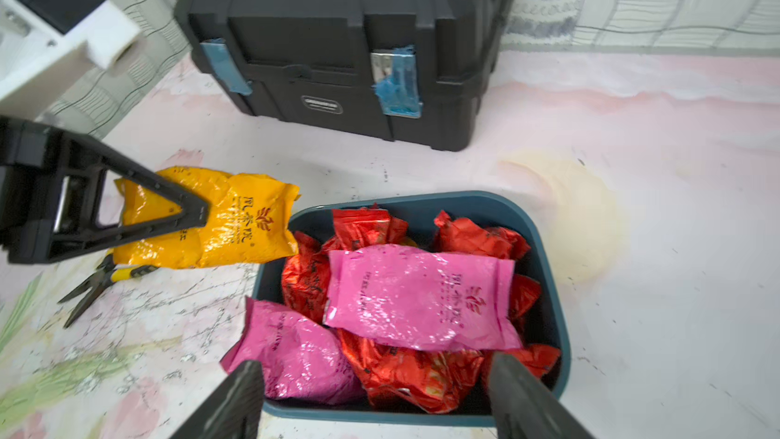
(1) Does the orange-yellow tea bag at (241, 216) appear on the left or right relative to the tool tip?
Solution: Left, as far as I can tell.
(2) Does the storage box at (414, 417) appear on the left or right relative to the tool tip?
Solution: Right, as far as I can tell.
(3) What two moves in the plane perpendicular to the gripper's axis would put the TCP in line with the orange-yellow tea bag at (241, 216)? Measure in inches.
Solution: The gripper should go 3.7 inches left and 0.9 inches down.
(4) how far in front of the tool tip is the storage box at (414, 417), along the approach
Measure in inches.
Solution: About 2.3 inches along the axis.
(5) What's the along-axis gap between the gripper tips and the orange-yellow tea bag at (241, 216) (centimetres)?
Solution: That'd be 12.5 centimetres.
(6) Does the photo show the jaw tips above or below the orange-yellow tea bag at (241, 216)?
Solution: In the photo, the jaw tips are below the orange-yellow tea bag at (241, 216).
